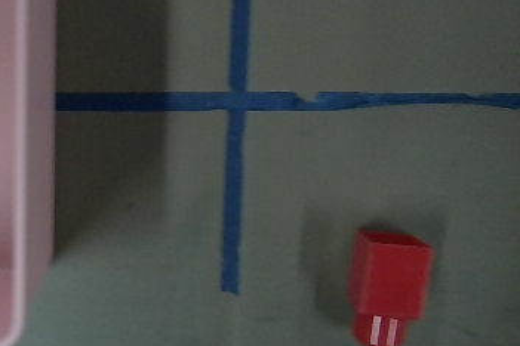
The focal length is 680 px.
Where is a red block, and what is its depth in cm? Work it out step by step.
Position in the image: (391, 269)
Edges: (350, 285), (425, 296)
Size in the image = √((425 - 350)² + (296 - 285)²) = 76 px
Actual size ≈ 3.6 cm
Distance from the camera = focal length · actual size / size in the image = 680 · 3.6 / 76 = 32.2 cm
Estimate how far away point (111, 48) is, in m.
0.359
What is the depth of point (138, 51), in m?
0.359
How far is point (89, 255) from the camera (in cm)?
37.3
